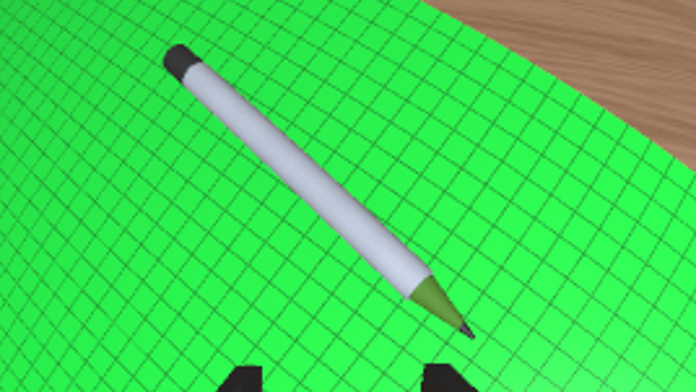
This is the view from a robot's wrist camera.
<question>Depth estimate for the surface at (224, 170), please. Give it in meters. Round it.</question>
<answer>0.18 m, roughly.</answer>
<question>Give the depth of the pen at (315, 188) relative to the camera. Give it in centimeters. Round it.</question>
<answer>Depth: 16 cm.</answer>
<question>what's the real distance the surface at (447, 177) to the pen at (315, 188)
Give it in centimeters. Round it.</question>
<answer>4 cm</answer>
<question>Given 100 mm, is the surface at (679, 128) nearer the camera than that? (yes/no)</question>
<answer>No.</answer>
